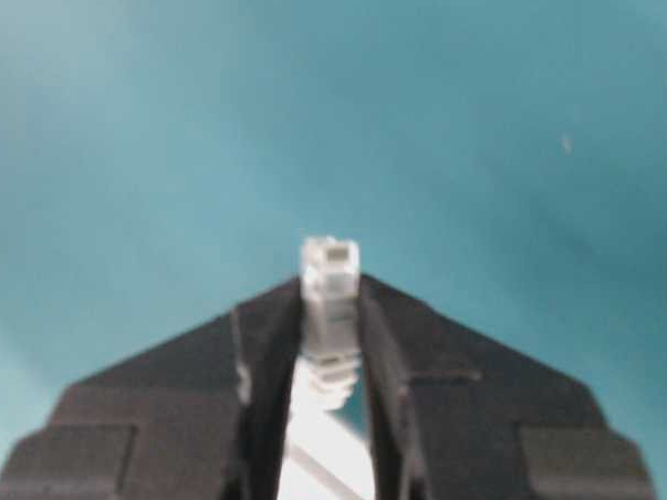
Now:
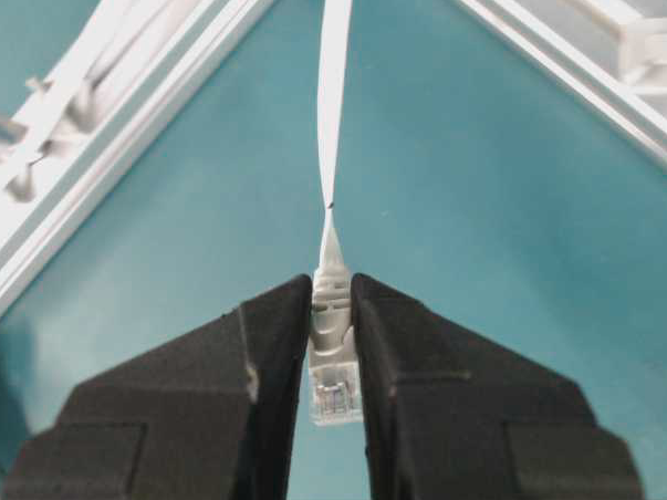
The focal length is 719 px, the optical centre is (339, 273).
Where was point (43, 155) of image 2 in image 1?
out of view
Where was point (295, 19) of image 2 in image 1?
out of view
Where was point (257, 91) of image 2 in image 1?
out of view
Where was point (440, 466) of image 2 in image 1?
on the gripper
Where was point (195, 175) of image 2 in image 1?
out of view
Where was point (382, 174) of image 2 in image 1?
out of view
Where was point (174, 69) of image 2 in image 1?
out of view
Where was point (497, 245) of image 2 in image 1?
out of view
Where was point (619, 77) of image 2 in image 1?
out of view
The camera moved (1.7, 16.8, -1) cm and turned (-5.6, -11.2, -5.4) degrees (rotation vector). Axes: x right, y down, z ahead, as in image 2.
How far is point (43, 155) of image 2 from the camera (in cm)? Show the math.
Same point in image 1: out of view, so can't triangulate
Depth ≈ 23.8 cm
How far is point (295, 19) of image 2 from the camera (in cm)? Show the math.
Same point in image 1: out of view, so can't triangulate
Depth ≈ 25.3 cm
